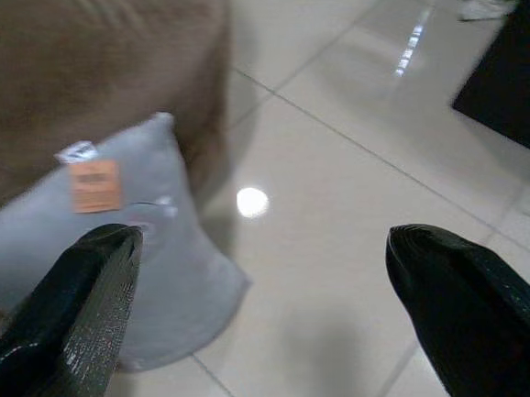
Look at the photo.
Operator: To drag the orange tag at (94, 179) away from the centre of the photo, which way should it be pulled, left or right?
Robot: left
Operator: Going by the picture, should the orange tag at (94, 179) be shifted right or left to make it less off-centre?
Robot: right
